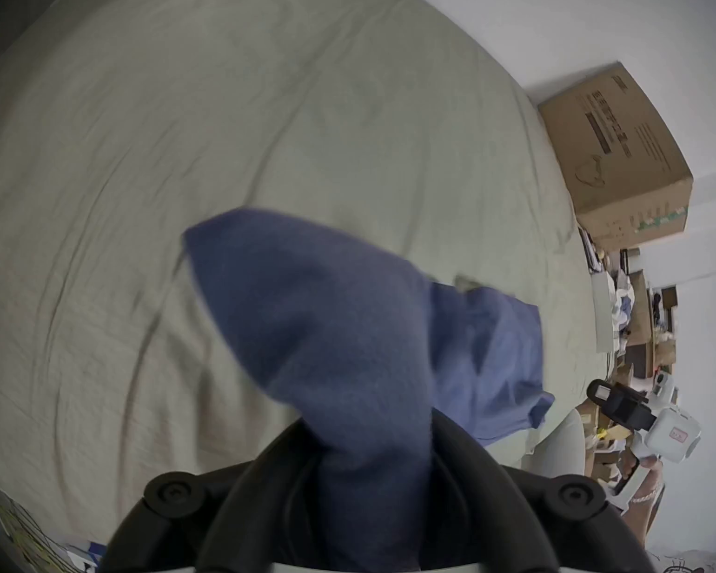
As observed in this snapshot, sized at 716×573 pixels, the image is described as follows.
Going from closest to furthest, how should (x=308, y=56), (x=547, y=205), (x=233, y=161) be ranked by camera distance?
(x=233, y=161)
(x=308, y=56)
(x=547, y=205)

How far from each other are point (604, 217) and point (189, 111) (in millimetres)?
1122

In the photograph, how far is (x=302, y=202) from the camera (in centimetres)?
19.7

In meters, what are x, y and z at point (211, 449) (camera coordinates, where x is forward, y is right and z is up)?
(0.136, -0.098, -0.107)

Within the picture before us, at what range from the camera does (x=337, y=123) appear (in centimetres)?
22.6

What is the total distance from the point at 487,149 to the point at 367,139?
10.56 inches

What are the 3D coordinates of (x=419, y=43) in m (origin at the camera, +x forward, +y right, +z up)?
(0.352, 0.107, 0.463)

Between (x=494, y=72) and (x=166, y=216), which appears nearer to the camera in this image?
(x=166, y=216)

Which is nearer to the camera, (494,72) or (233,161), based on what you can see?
(233,161)

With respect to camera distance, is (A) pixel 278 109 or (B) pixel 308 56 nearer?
(A) pixel 278 109

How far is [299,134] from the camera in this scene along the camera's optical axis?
0.203 m

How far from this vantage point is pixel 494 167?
37.6 cm

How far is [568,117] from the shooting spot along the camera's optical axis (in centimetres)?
68.5

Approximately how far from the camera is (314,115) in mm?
213

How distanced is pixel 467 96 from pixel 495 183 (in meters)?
0.207

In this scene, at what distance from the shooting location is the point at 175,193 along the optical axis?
0.147 metres

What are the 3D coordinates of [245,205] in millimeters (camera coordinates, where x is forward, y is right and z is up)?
(173, -81, 57)

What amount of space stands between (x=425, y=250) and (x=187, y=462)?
0.878 feet

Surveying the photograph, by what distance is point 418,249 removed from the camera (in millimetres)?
251

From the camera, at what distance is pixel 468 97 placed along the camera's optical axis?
39.3 cm

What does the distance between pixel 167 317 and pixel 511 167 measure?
55.8 centimetres

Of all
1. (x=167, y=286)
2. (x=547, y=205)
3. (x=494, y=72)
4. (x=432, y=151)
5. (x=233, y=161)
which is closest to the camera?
(x=167, y=286)

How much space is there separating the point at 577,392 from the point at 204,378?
29.51 inches
